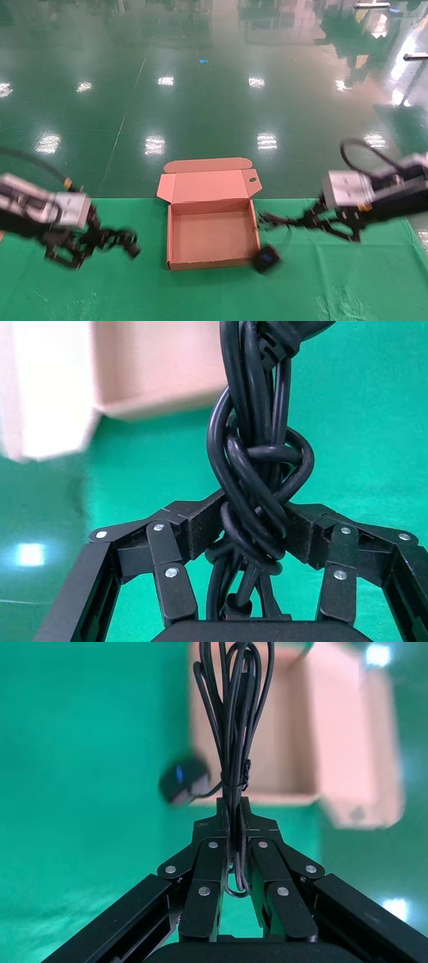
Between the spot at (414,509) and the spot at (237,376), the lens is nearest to the spot at (237,376).
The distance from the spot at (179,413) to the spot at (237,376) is 25.2 centimetres.
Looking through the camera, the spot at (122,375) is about 36.3 centimetres away.
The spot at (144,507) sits 38.0 centimetres from the camera.
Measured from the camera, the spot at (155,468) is 37.3 centimetres away.
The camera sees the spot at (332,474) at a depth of 32.8 centimetres.
